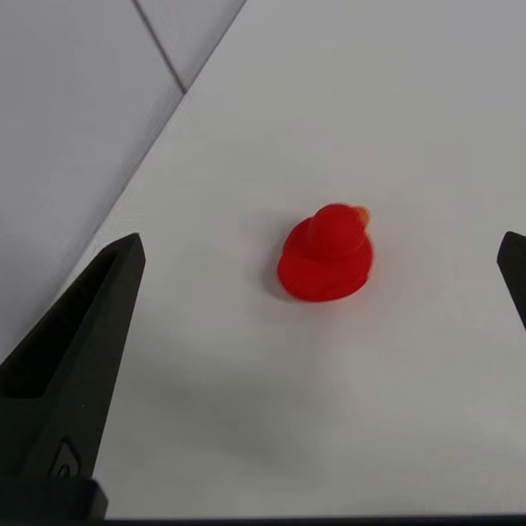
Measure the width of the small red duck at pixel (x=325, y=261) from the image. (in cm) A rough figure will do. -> About 4 cm.
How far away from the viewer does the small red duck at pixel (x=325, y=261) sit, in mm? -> Around 226 mm.
